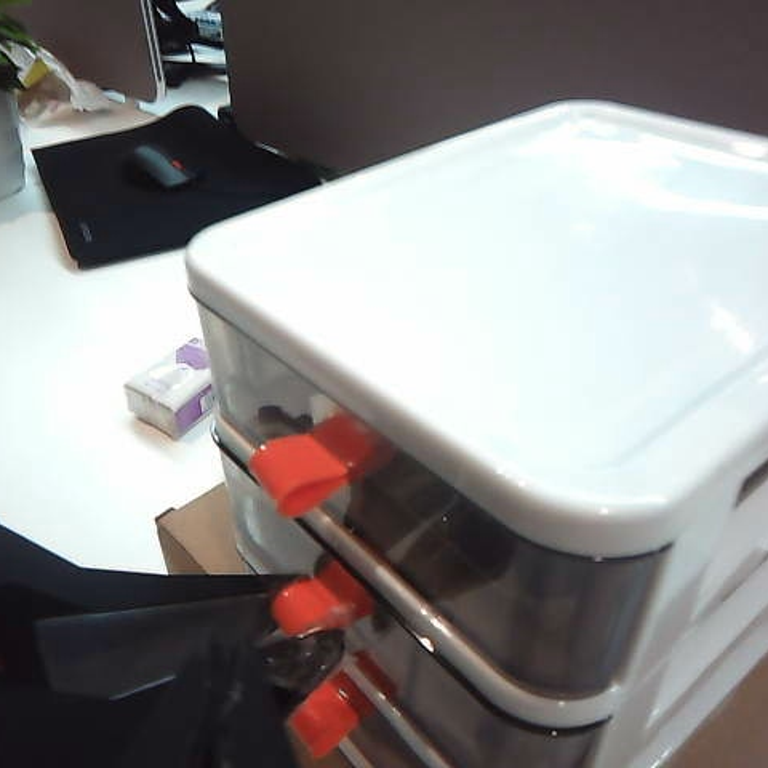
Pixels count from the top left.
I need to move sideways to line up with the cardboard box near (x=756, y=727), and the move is 0.153 m to the right.
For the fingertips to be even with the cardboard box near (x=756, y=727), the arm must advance 0.080 m.
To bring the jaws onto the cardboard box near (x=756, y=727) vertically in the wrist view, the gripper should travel 0.132 m down.
